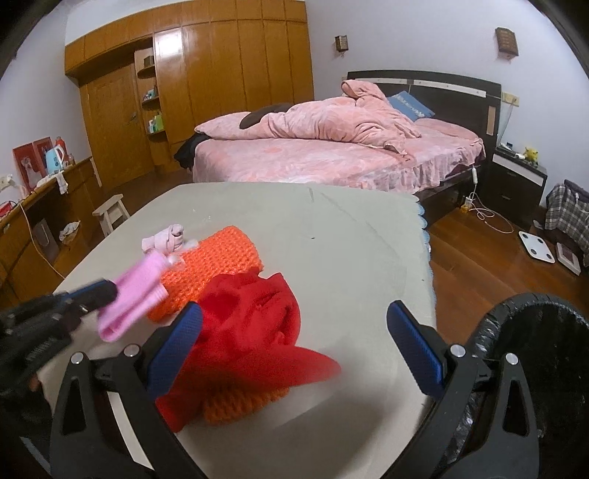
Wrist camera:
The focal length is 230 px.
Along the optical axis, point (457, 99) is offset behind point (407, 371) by 1.16 m.
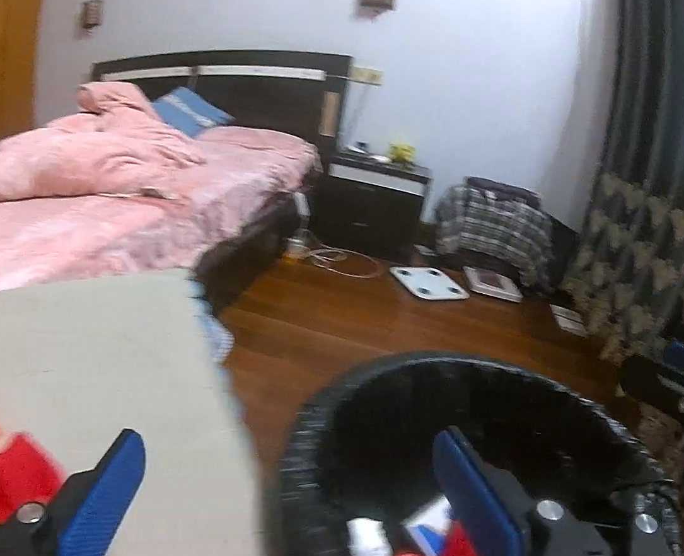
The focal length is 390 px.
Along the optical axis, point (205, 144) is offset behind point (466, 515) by 1.65 m.
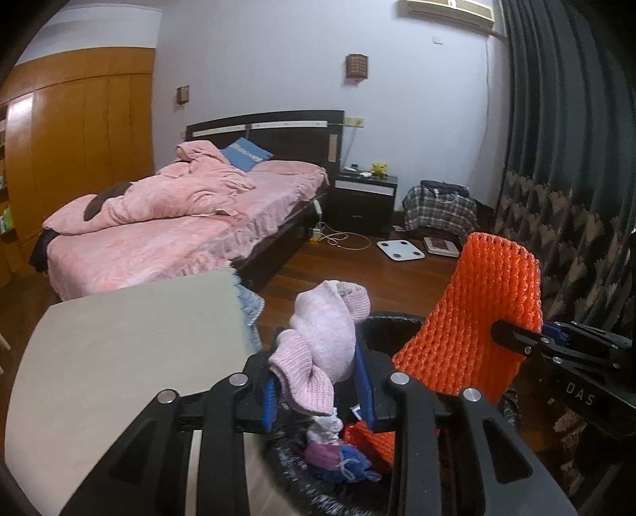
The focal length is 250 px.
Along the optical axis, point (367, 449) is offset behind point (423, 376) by 0.11 m.
